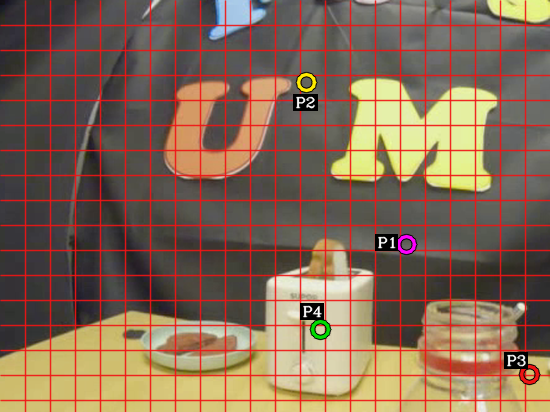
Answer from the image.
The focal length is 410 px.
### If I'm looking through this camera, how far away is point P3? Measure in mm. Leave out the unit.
492

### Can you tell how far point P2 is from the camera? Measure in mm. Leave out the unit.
991

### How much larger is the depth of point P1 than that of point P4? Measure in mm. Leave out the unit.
305

